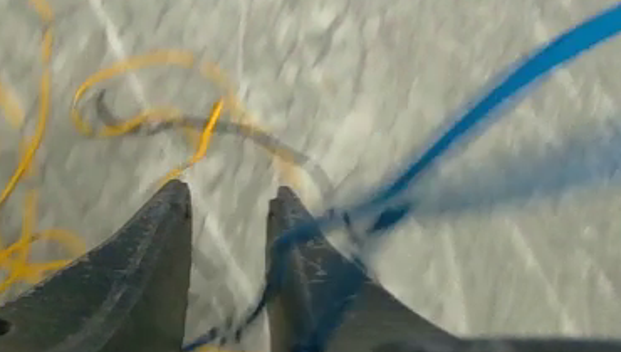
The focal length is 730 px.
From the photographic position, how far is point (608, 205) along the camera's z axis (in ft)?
1.185

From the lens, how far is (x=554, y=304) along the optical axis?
320 millimetres

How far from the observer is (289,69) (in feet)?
0.914

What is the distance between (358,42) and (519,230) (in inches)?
4.21

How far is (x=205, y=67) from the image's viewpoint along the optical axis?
25.7cm

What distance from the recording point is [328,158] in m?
0.276

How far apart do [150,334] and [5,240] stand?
133mm

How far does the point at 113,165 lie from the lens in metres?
0.228

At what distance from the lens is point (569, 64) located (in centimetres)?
38.0

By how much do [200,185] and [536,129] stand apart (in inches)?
7.07

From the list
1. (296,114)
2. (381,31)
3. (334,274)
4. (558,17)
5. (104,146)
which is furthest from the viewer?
(558,17)

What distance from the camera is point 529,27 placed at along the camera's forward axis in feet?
1.217

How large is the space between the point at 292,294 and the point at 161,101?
6.51 inches

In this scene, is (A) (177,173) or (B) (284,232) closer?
(B) (284,232)

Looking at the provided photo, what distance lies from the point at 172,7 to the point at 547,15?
0.216m

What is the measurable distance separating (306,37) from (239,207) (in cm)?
8.0

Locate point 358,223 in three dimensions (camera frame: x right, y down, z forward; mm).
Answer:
(17, 17, 275)

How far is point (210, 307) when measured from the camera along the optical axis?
233 mm

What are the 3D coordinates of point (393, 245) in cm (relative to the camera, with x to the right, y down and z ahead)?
(3.1, 2.6, 28.1)

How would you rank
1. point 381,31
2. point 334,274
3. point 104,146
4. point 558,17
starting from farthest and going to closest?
point 558,17 > point 381,31 > point 104,146 > point 334,274

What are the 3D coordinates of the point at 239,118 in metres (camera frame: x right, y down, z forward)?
(-0.026, -0.021, 0.259)

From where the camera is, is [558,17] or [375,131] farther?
[558,17]

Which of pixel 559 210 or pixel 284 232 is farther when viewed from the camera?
pixel 559 210
